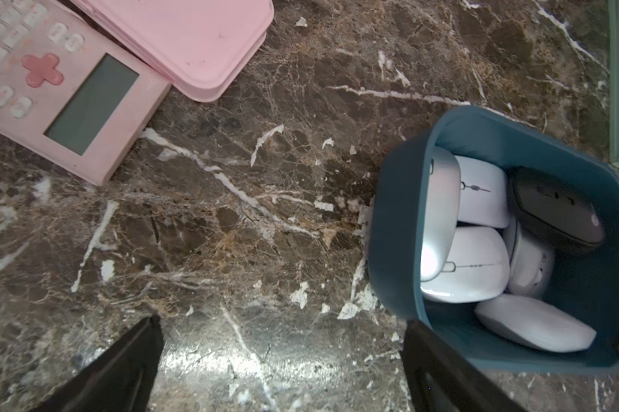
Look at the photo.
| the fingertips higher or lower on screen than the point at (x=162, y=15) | lower |
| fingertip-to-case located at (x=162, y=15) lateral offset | 74 millimeters to the left |
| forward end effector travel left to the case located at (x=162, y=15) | 124 millimeters |
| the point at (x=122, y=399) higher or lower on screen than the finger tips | lower |
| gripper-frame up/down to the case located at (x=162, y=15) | 108 millimeters up |
